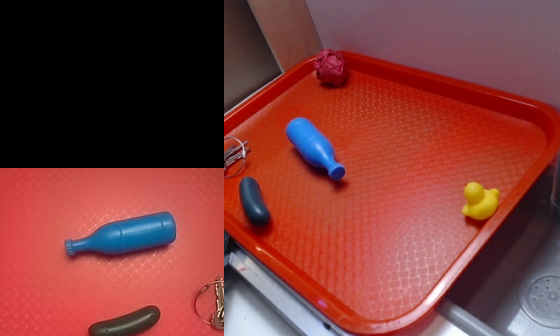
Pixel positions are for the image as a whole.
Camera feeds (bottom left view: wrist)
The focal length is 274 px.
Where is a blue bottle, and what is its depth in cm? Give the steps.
Location: (122, 235)
Endpoints: (65, 248), (176, 226)
Span in the image = sqrt((176 - 65)^2 + (248 - 226)^2) = 113 px
Physical span ≈ 11.6 cm
Depth = focal length * physical span / span in the image = 274 * 11.6 / 113 = 28.1 cm
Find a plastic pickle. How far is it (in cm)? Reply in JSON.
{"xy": [124, 323], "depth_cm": 26.9}
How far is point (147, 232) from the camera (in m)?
0.275
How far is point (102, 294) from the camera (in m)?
0.291
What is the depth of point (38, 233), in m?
0.299
